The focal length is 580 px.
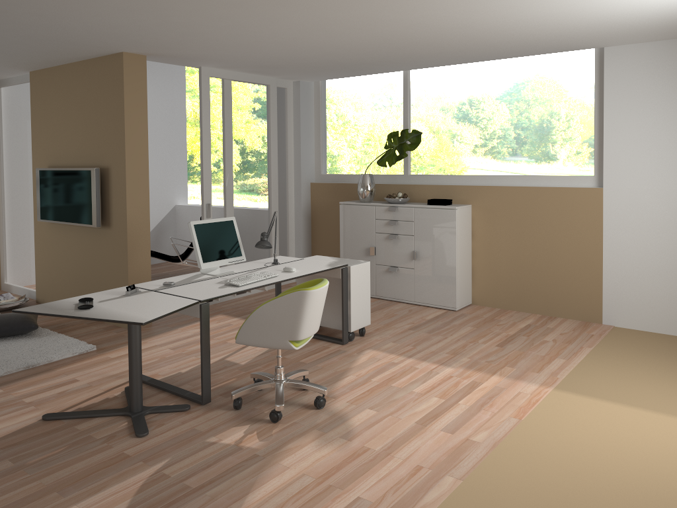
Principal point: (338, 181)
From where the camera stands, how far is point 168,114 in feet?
30.6

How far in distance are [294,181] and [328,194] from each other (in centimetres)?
49

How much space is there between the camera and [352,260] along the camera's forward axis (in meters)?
5.32

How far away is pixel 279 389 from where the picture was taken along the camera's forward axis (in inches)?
144

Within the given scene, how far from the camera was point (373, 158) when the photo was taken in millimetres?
7219

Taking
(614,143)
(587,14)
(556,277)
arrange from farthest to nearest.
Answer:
1. (556,277)
2. (614,143)
3. (587,14)

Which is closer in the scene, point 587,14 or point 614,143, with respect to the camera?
point 587,14

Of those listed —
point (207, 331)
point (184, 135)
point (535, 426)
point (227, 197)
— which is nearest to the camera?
point (535, 426)

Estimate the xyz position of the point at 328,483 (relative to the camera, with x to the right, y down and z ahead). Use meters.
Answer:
(-0.05, 1.48, 2.86)

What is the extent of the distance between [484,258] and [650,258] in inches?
63.2

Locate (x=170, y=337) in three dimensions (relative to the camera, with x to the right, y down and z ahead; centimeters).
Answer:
(-152, 141, 527)

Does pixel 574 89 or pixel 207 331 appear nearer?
pixel 207 331

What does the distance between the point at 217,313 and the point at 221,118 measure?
7.08ft

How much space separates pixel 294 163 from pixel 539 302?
3440 millimetres

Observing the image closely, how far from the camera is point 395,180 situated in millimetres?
7009

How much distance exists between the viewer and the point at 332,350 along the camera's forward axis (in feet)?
16.0

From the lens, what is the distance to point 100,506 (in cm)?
269

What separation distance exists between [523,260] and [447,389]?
7.81 feet

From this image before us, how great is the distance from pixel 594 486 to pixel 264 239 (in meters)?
2.78

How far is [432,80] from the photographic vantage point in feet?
21.9

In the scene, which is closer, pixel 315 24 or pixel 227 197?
pixel 315 24

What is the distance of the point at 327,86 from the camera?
7615mm

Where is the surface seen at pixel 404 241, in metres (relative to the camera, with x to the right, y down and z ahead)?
(0.73, 0.65, 6.43)
